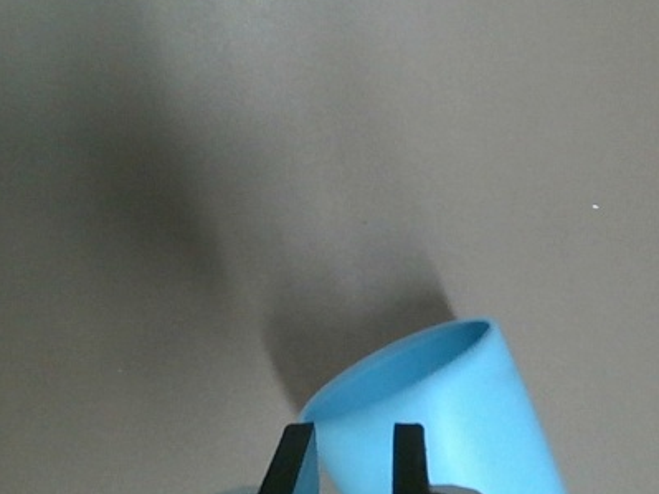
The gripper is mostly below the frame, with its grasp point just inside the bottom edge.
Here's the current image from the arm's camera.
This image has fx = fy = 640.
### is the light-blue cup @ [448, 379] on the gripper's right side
yep

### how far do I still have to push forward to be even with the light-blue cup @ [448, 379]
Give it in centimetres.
1.7 centimetres

